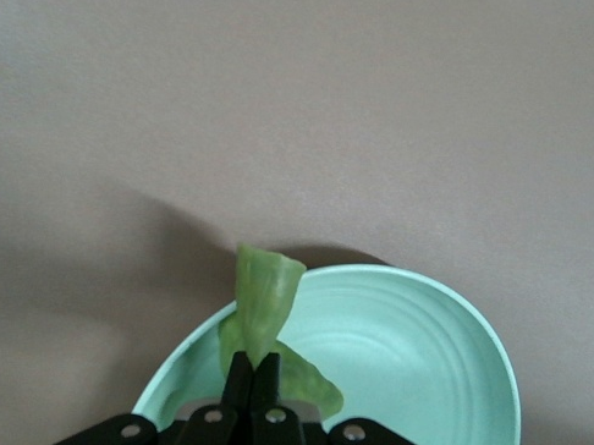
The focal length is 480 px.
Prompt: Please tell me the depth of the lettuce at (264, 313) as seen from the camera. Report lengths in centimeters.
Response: 15.5

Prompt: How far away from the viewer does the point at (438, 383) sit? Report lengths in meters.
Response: 0.242

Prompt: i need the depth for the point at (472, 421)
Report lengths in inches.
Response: 9.6

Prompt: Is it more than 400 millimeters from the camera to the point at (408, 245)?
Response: No

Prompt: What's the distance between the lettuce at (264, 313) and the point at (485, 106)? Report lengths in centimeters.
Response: 15.7

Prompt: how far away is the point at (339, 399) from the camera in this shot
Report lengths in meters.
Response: 0.193

